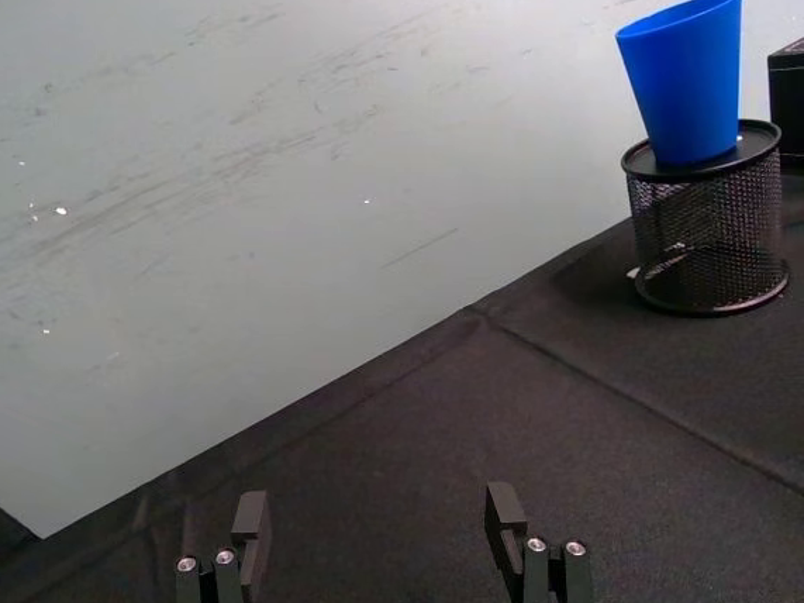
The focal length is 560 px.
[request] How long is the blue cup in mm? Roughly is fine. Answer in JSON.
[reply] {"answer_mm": 94}
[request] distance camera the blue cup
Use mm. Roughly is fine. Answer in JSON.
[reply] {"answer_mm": 295}
